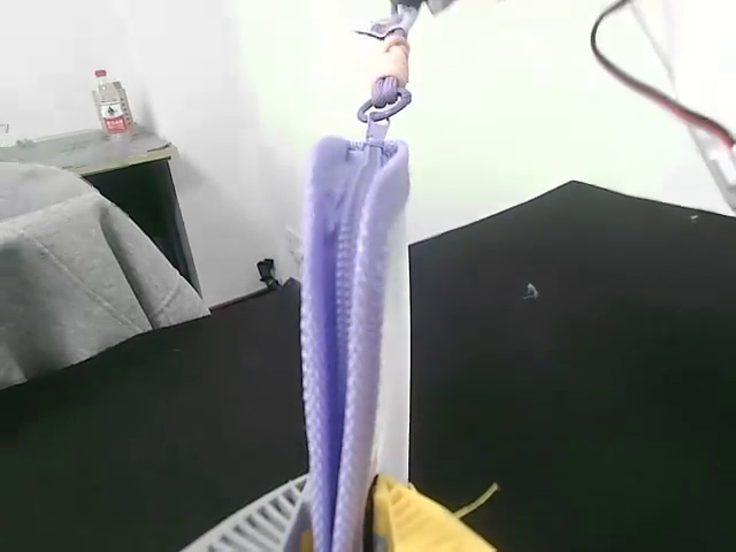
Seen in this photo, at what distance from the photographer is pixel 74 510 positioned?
0.894 ft

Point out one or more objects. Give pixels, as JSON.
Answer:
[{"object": "pouch", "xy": [351, 346]}]
